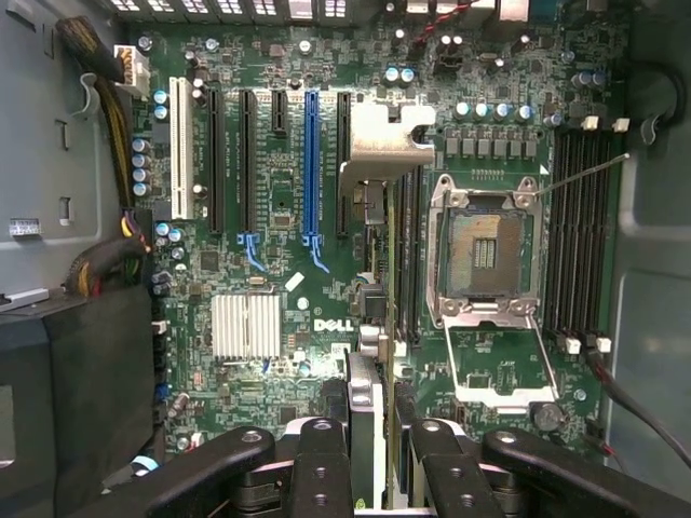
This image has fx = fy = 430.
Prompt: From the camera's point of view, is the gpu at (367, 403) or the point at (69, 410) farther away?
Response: the point at (69, 410)

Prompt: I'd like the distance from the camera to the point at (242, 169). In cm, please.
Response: around 27.4 centimeters

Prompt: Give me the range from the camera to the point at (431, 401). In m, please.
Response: around 0.294 meters

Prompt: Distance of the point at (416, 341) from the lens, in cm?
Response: around 27.5 centimeters

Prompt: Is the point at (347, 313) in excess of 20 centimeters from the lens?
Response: yep

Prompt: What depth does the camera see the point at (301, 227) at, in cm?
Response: around 27.9 centimeters

